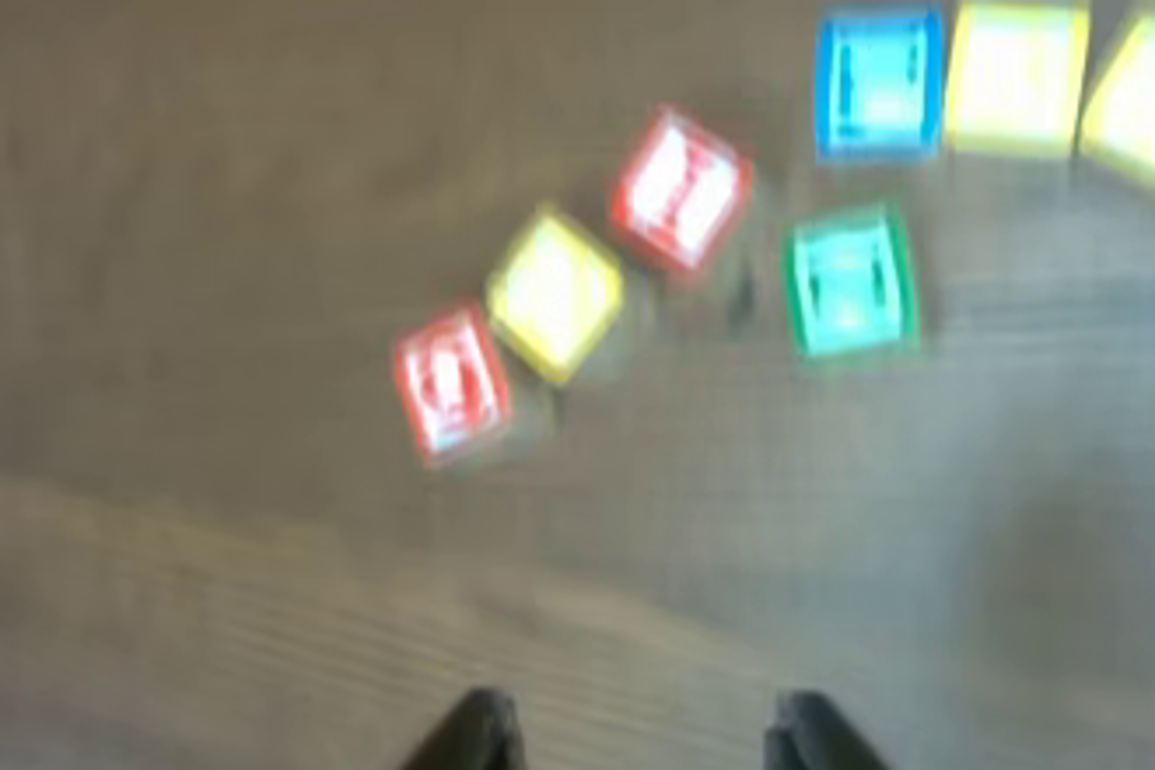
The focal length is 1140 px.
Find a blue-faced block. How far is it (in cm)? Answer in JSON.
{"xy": [876, 43], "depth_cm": 27.1}
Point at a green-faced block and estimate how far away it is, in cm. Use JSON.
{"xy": [852, 299], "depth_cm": 26.8}
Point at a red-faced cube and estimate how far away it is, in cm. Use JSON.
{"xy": [684, 187], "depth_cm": 28.6}
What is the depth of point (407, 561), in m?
0.34
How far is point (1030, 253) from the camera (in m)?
0.28
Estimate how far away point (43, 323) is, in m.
0.40
